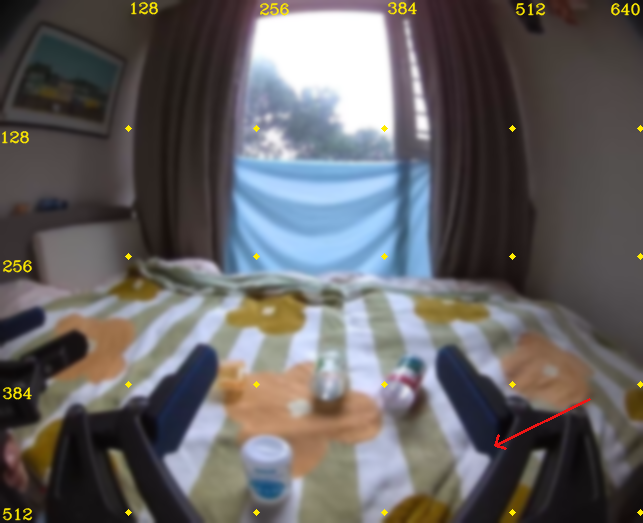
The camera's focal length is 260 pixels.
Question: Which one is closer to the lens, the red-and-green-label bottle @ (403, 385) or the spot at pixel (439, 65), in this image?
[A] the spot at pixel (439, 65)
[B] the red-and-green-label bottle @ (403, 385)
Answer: B

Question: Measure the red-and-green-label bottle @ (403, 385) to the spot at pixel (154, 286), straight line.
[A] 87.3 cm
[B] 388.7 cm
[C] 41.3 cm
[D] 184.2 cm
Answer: A

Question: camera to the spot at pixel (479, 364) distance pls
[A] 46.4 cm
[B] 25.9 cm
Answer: A

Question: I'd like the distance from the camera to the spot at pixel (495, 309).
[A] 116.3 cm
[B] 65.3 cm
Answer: B

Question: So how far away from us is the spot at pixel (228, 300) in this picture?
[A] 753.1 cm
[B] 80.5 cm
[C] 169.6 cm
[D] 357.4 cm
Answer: B

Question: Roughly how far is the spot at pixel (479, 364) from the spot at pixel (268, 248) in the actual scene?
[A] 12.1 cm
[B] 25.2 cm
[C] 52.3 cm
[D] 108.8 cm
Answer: D

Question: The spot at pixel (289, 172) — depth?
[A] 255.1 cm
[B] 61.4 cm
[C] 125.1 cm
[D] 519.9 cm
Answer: C

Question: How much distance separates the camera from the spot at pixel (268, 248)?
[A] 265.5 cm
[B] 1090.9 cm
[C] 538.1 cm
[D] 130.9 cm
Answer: D

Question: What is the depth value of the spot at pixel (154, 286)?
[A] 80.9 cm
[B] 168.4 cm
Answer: A

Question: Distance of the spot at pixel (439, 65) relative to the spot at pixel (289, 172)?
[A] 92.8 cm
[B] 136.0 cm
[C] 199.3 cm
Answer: A

